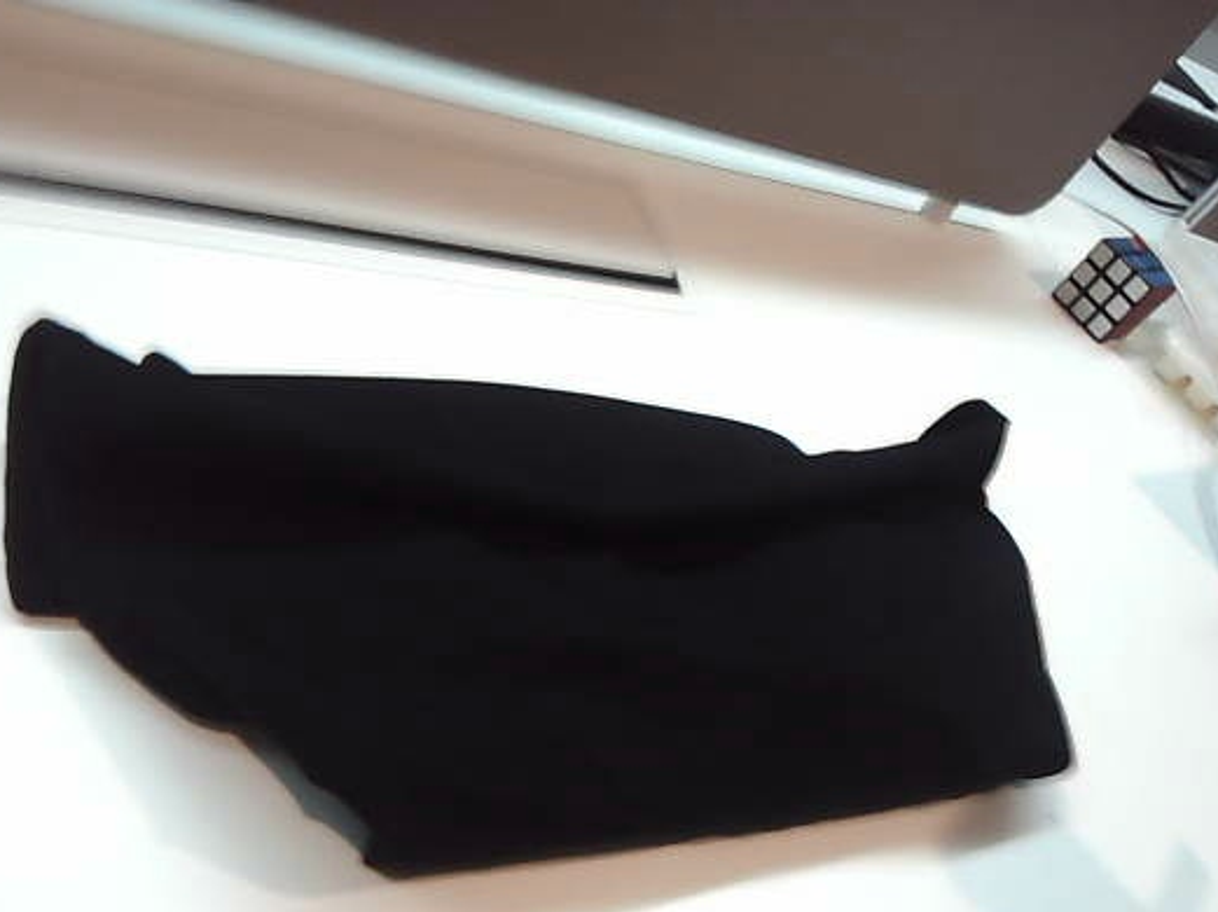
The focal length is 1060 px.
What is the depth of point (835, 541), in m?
0.48
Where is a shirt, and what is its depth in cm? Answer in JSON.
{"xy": [510, 623], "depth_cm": 36.2}
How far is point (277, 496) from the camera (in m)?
0.36
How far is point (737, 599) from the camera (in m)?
0.42
